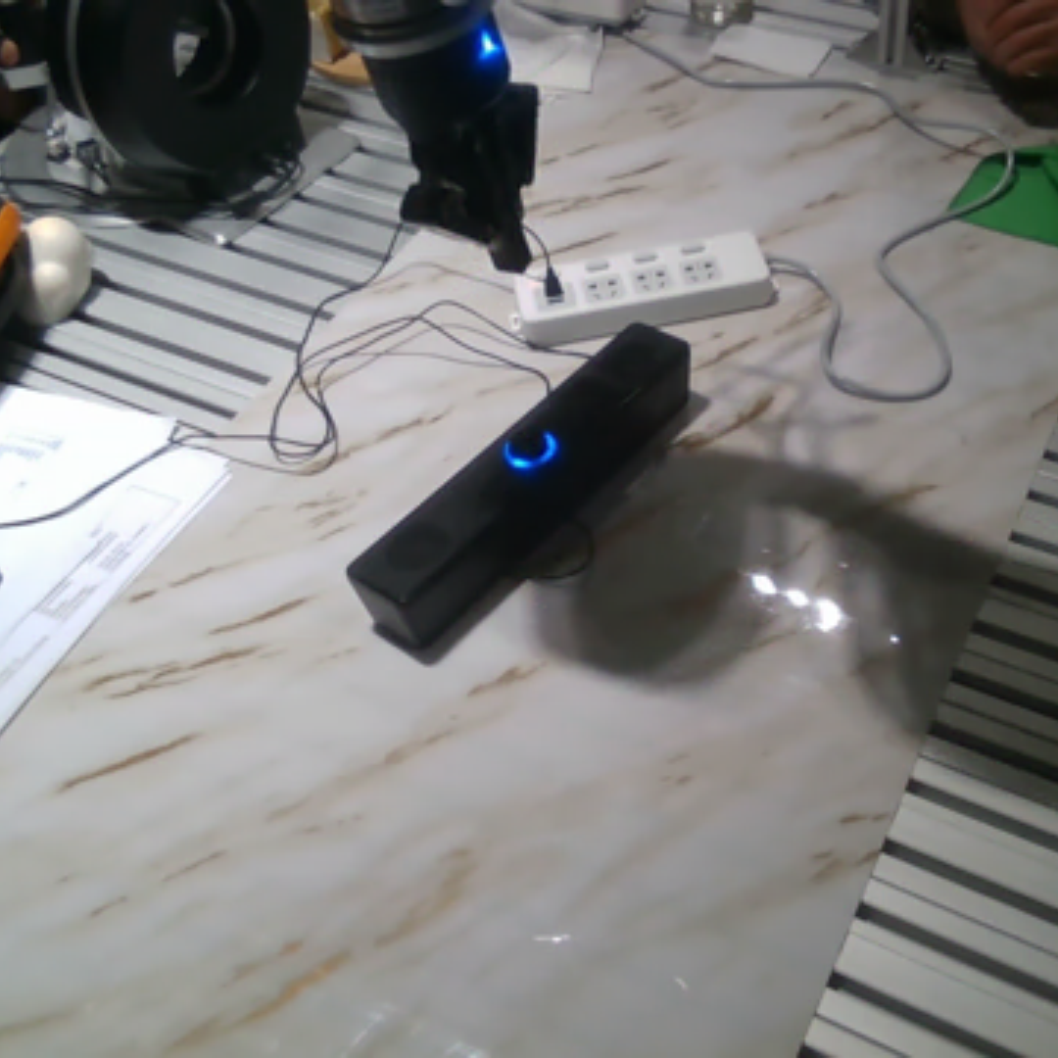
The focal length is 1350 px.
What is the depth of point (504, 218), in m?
0.81
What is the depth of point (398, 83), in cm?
71.6
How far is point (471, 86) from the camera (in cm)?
72.1
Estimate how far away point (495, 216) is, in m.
0.80
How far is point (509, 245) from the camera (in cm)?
82.6
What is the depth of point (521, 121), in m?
0.81
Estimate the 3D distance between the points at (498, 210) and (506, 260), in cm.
3.8
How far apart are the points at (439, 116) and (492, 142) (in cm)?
6.0
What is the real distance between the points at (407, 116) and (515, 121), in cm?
9.7
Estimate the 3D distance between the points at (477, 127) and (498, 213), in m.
0.05
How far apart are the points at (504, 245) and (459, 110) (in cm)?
11.1
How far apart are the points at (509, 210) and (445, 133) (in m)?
0.09
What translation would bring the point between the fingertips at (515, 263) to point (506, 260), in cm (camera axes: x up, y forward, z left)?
-0.2, -2.2, 0.3
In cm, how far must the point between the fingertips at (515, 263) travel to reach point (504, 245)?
2.9
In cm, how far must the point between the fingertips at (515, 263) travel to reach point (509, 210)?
3.9
